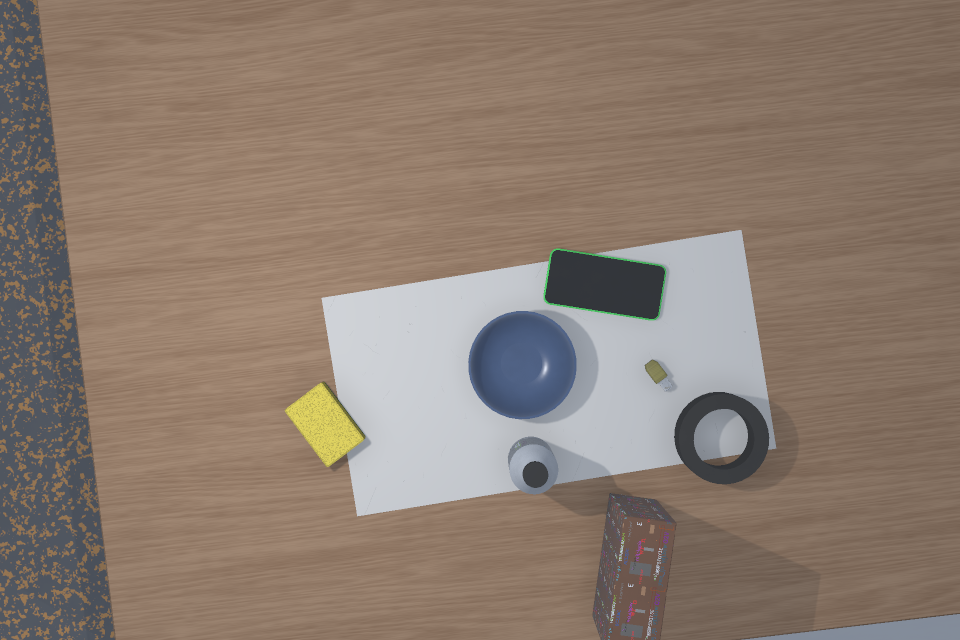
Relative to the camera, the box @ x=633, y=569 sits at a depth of 6.0 feet.
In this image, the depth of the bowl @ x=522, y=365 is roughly 6.7 feet.
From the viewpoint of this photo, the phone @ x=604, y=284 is 6.6 feet away.
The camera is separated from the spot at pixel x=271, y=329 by 6.7 feet.
